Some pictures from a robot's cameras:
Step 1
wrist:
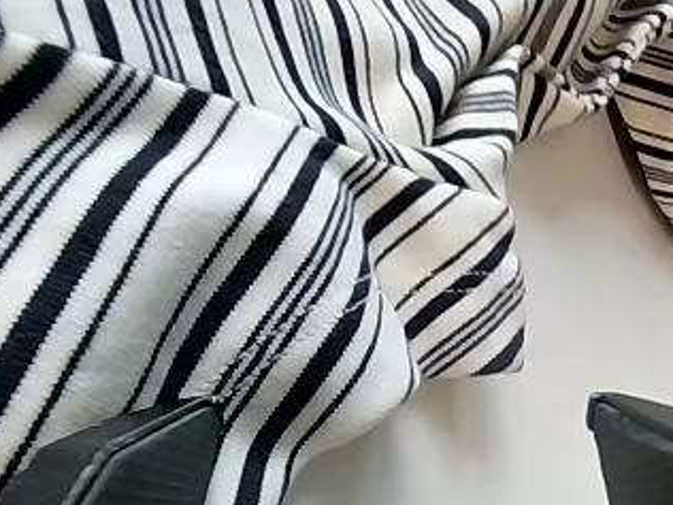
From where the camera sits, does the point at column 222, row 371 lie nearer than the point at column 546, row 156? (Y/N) Y
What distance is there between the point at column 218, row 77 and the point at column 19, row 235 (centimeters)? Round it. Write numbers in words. five centimetres
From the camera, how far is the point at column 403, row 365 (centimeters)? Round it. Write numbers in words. eleven centimetres
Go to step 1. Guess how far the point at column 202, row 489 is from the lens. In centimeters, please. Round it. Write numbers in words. nine centimetres
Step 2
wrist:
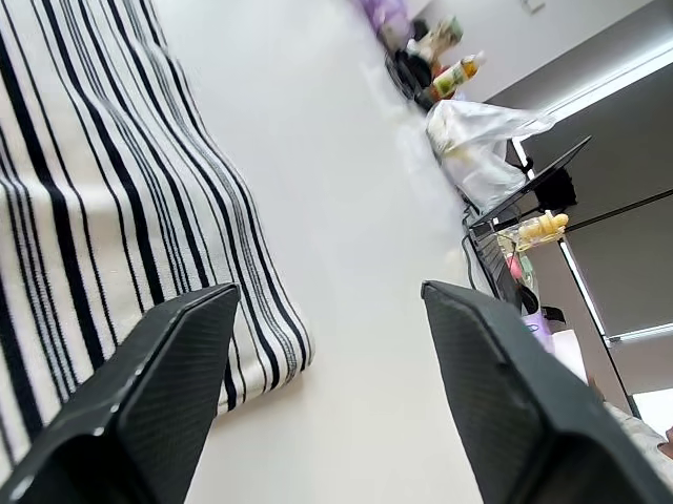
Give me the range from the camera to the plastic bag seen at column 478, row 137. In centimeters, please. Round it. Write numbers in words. sixty-six centimetres
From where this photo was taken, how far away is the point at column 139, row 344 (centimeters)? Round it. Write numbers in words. six centimetres
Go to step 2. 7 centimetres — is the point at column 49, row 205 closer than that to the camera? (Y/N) N
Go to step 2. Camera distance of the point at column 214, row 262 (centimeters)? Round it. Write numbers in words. fourteen centimetres
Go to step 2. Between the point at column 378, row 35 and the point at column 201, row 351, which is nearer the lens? the point at column 201, row 351
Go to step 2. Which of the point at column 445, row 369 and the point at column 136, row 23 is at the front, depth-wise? the point at column 445, row 369
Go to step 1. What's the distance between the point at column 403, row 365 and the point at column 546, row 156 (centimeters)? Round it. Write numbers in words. thirteen centimetres
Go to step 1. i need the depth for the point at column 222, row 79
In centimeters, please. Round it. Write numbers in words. twelve centimetres
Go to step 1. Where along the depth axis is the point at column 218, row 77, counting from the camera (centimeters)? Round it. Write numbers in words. twelve centimetres
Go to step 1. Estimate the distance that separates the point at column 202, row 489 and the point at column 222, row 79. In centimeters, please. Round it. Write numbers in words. seven centimetres
